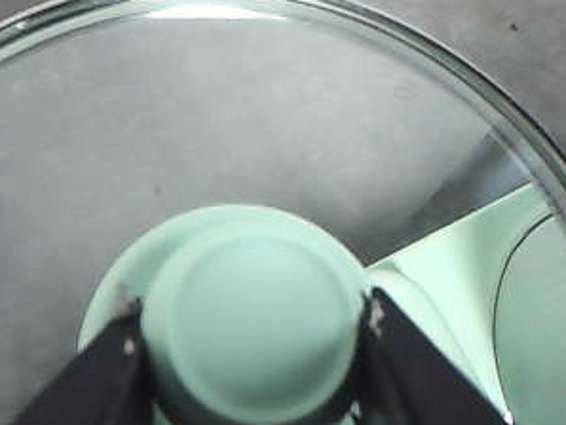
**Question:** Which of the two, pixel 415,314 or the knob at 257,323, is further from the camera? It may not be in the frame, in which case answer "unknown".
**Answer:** Pixel 415,314

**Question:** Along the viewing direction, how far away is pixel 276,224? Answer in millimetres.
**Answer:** About 114 millimetres

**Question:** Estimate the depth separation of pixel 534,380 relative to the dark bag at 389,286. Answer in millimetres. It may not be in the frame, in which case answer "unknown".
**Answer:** unknown

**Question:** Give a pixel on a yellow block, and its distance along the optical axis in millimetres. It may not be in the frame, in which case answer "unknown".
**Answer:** unknown

